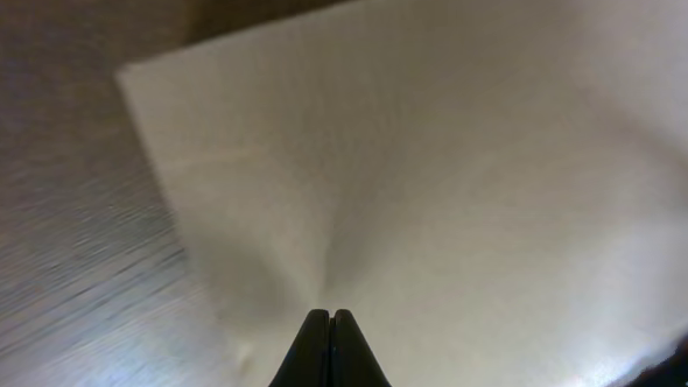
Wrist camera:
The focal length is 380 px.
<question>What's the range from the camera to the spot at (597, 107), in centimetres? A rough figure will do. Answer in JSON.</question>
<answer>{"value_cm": 26}</answer>
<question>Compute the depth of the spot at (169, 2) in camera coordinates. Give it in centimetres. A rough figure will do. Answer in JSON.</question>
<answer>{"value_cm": 17}</answer>
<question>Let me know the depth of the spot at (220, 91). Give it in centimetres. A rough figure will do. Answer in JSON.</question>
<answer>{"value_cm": 19}</answer>
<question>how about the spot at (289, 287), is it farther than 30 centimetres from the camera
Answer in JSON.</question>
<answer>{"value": false}</answer>
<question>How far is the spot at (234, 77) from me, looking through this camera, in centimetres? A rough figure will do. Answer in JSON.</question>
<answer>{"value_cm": 19}</answer>
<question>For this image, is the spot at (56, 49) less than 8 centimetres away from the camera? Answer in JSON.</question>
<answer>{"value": false}</answer>
